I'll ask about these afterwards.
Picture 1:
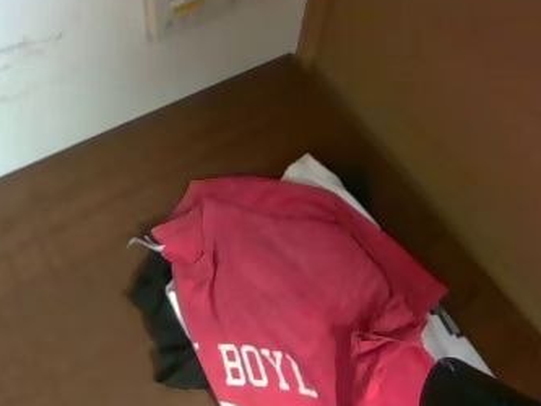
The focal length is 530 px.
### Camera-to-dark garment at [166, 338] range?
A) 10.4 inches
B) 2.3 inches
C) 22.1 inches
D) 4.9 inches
C

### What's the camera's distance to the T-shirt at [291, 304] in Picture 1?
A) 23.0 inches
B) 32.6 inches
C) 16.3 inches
A

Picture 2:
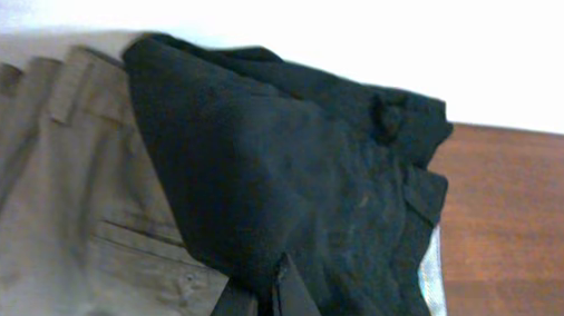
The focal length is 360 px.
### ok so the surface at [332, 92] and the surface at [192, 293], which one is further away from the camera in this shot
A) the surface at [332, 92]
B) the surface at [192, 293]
A

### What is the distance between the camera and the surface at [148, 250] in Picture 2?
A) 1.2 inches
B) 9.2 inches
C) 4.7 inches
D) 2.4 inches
B

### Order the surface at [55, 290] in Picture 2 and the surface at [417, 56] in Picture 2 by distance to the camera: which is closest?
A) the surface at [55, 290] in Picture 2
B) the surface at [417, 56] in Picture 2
A

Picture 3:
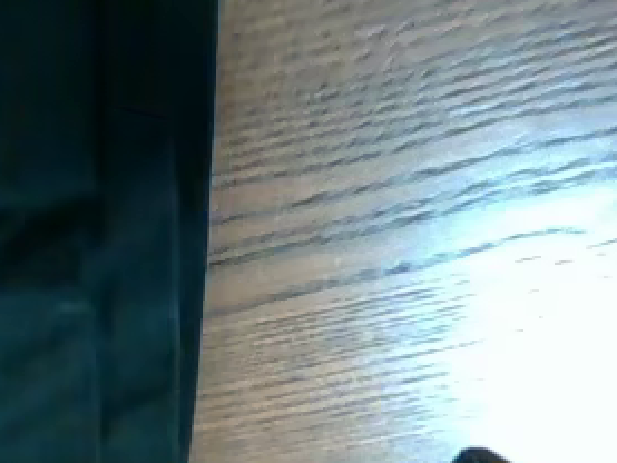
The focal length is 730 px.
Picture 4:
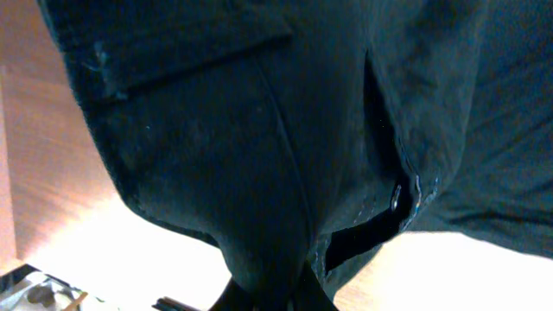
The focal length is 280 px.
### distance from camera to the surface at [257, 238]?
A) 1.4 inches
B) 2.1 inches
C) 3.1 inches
C

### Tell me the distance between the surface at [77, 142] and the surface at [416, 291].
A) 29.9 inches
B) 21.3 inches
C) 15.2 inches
B

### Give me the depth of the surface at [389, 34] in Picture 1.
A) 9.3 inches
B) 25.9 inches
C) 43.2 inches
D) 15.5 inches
B

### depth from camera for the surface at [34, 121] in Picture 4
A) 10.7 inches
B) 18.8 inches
B

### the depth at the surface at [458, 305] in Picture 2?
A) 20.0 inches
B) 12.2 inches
B

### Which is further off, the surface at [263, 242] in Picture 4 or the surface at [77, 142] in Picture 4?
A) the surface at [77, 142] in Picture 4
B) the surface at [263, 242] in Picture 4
A

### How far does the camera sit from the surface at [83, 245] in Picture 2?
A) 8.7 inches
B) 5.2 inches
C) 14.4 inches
A

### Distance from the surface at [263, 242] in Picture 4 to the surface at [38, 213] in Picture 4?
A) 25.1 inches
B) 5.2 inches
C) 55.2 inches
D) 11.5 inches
A

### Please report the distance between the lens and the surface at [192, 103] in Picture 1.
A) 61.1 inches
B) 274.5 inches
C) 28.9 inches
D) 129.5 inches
C

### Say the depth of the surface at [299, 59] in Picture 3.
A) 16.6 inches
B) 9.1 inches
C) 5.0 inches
C

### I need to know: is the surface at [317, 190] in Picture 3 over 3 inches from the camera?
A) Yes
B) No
A

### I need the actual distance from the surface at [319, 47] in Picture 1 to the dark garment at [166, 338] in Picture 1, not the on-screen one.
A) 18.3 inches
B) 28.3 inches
A

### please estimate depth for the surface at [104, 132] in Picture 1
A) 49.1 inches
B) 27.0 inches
B

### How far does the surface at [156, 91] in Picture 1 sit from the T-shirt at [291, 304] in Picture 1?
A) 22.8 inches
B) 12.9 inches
B

